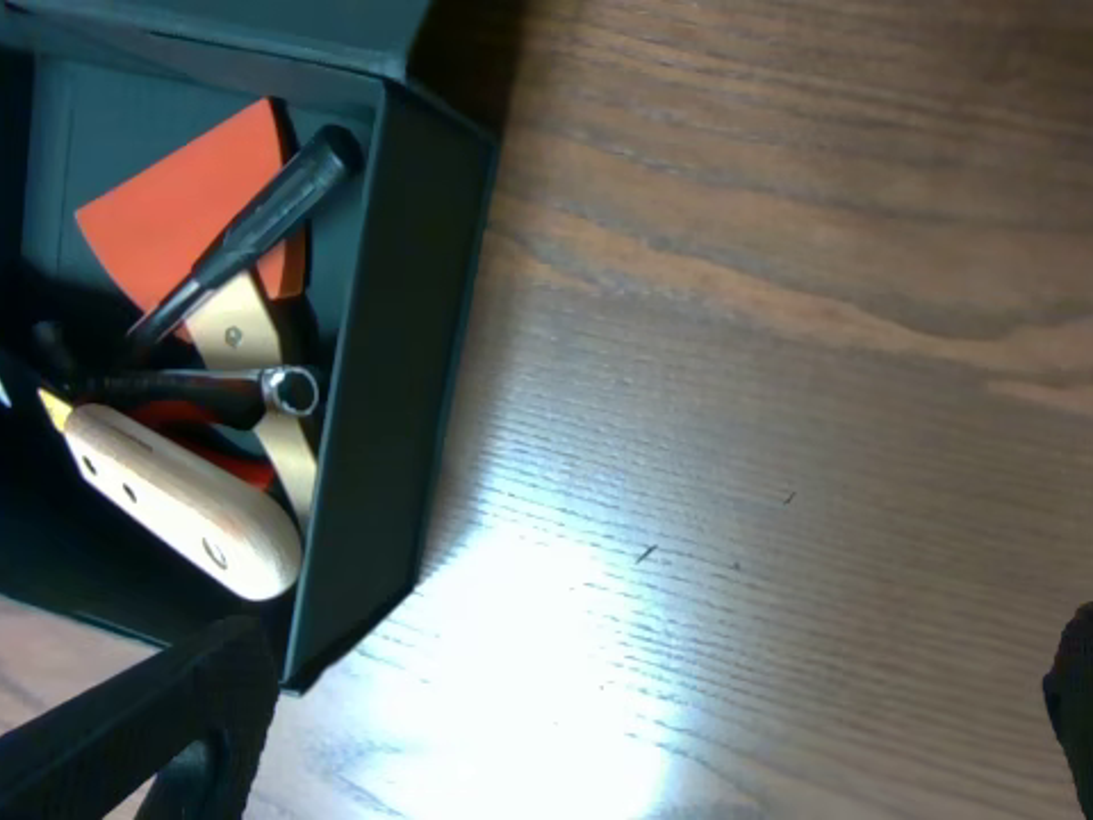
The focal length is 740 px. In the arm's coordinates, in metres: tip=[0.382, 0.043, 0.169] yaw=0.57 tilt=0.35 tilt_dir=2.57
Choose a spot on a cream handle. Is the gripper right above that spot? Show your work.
Cream handle: pixel (217, 520)
Going straight down, the gripper lands at: (693, 447)
Error right in the picture ~ -0.133 m
Error up in the picture ~ -0.012 m
Picture right, in the arm's axes = (cos(yaw), sin(yaw)) = (cos(0.57), sin(0.57)) = (0.842, 0.540)
Picture up, in the arm's axes = (-sin(yaw), cos(yaw)) = (-0.540, 0.842)
Move = error right * picture right + error up * picture up = -0.133 * (0.842, 0.540) + (-0.012) * (-0.540, 0.842) = (-0.106, -0.082) m
Target = tip + move = (0.382, 0.043) + (-0.106, -0.082) = (0.276, -0.039) m
Length of the move = sqrt((-0.106)**2 + (-0.082)**2) = 0.134 m
Lined up (within 0.02 m)? 0.134 >= 0.02, so no
